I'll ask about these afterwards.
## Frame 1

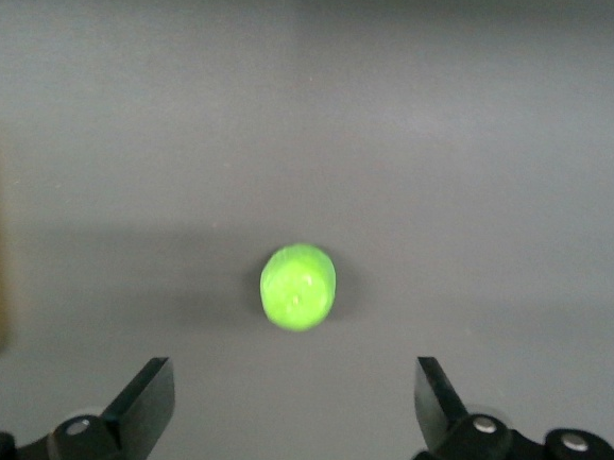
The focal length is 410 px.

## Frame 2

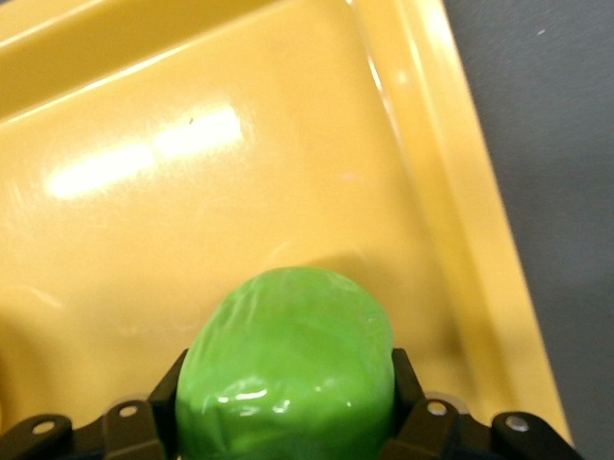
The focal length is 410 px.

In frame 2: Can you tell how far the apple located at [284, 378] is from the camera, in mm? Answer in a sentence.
It's roughly 106 mm from the lens.
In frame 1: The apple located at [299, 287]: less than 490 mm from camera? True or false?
true
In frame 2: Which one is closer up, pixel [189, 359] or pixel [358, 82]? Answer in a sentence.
Pixel [189, 359] is the nearer one.
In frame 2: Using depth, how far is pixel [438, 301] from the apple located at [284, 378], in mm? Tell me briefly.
Estimated: 89 mm.
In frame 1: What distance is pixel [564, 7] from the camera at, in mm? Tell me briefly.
About 374 mm from the camera.
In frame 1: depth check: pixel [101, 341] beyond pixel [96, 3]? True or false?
true
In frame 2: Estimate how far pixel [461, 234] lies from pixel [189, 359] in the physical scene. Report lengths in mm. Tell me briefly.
roughly 99 mm
